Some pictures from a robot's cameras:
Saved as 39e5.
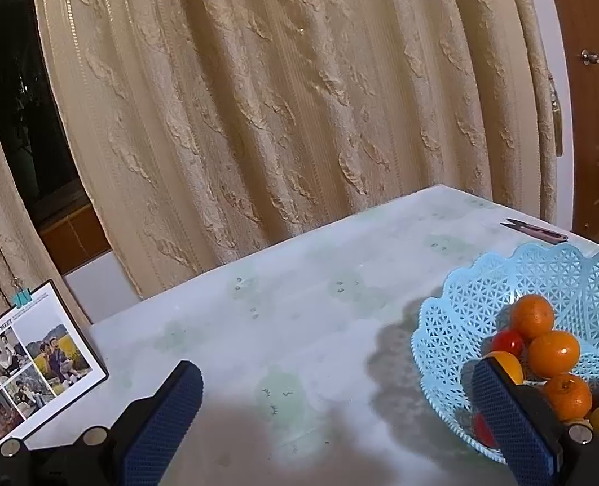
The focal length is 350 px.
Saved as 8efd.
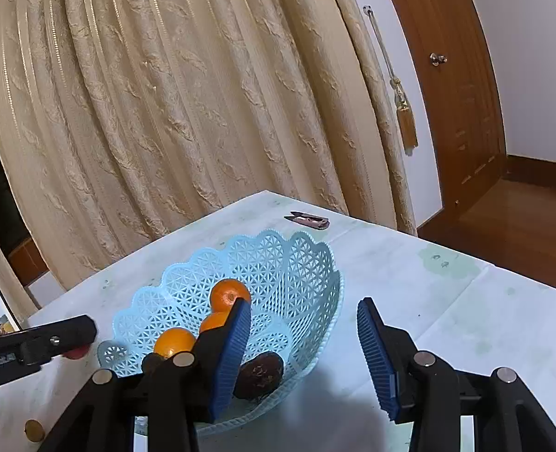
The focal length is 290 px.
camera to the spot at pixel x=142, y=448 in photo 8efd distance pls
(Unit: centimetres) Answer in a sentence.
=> I'd estimate 15.0 centimetres.
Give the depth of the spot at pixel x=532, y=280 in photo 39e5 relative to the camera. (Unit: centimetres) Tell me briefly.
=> Estimated at 25.6 centimetres.
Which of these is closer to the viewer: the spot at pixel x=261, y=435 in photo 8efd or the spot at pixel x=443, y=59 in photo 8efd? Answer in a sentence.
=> The spot at pixel x=261, y=435 in photo 8efd is closer.
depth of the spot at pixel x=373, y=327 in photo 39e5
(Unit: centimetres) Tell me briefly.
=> About 32.1 centimetres from the camera.
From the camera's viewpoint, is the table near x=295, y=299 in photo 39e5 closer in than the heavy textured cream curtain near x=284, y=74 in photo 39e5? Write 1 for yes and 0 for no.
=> 1
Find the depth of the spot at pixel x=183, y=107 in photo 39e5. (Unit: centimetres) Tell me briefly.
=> Roughly 53.9 centimetres.
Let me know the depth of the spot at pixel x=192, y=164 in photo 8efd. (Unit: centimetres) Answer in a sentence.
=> I'd say 69.0 centimetres.
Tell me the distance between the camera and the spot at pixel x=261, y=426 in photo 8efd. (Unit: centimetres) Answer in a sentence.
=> The camera is 15.1 centimetres from the spot at pixel x=261, y=426 in photo 8efd.
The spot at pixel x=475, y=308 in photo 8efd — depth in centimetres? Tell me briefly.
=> Roughly 16.5 centimetres from the viewpoint.
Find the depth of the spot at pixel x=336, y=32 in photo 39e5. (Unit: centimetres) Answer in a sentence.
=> It's roughly 66.6 centimetres from the lens.
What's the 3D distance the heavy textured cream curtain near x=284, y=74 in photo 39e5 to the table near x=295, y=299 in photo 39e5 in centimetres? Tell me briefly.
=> approx 49.1 centimetres
